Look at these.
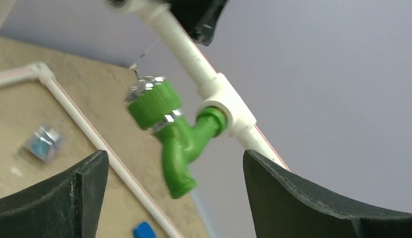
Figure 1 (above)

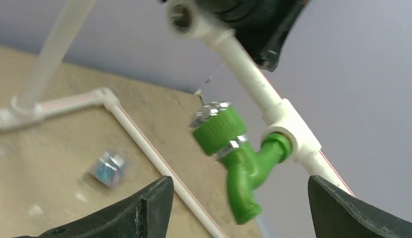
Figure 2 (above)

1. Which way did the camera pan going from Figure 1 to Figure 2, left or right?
left
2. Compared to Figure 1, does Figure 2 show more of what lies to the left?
yes
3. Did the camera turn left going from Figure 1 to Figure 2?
yes
